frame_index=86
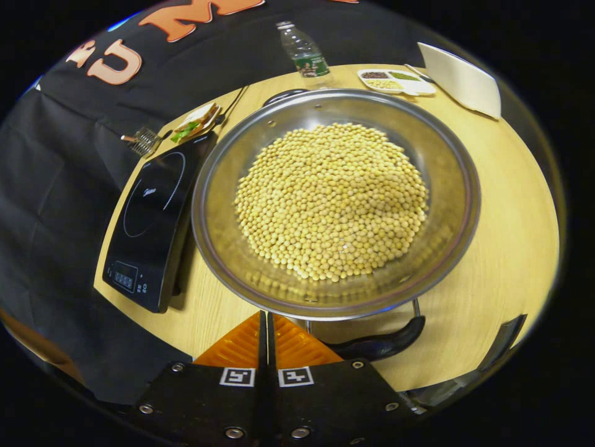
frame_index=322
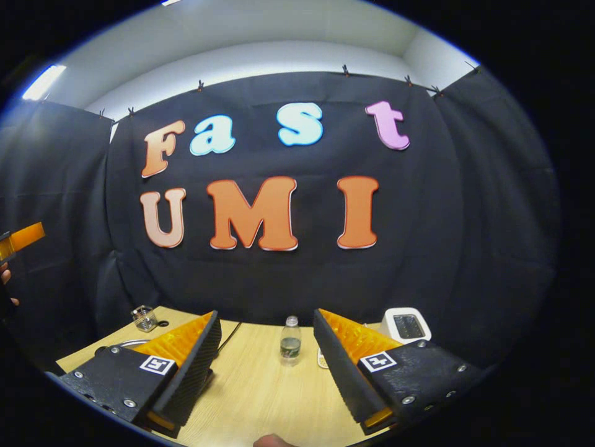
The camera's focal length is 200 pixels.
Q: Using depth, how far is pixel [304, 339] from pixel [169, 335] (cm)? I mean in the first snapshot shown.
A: 25.3 cm
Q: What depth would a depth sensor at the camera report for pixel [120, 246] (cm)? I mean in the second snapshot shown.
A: 65.6 cm
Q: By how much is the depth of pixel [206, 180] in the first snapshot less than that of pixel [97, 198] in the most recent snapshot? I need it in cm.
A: 40.0 cm
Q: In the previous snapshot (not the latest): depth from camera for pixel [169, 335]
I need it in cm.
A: 21.6 cm
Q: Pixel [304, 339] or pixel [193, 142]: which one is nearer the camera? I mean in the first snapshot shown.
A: Pixel [304, 339]
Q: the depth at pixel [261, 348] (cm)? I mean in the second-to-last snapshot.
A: 8.8 cm
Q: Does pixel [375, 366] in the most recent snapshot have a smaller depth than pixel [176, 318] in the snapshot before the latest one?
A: Yes
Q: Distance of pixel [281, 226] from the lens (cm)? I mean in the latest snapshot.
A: 62.3 cm
